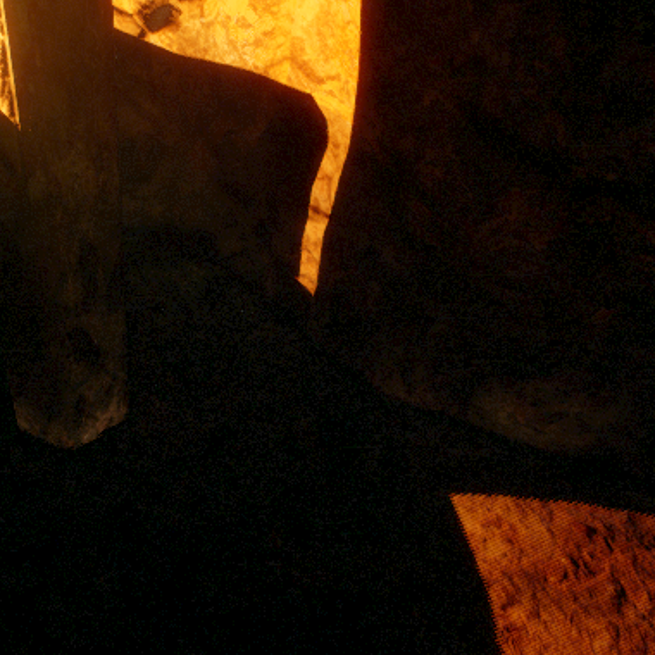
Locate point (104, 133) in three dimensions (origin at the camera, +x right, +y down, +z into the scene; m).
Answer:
(-0.46, -0.39, 1.09)

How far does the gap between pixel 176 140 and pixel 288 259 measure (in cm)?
62

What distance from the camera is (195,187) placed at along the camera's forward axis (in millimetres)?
2097

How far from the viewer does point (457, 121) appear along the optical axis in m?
1.33

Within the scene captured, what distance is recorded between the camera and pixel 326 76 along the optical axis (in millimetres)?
1575

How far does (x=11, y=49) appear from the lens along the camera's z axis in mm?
890

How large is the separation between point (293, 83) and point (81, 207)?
0.84m

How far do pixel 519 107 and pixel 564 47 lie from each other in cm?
13

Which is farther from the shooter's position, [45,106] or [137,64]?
[137,64]

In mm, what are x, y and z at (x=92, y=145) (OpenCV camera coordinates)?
(-475, -364, 1076)

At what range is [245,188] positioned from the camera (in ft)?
6.53

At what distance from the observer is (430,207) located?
1486 mm

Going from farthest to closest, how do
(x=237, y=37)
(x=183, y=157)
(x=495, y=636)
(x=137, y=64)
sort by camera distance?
(x=183, y=157), (x=137, y=64), (x=237, y=37), (x=495, y=636)

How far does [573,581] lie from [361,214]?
1.14 meters

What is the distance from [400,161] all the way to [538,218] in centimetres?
37

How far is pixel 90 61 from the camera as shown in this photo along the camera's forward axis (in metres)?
1.00

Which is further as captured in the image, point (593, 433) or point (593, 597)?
point (593, 433)

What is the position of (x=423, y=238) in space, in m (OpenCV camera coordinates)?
(0.25, -0.24, 1.54)

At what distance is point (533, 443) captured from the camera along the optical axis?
5.83ft

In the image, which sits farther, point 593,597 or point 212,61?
point 212,61

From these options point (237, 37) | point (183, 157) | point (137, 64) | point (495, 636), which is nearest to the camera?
point (495, 636)

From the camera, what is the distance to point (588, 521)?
1.63 m

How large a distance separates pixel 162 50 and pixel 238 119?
345 mm
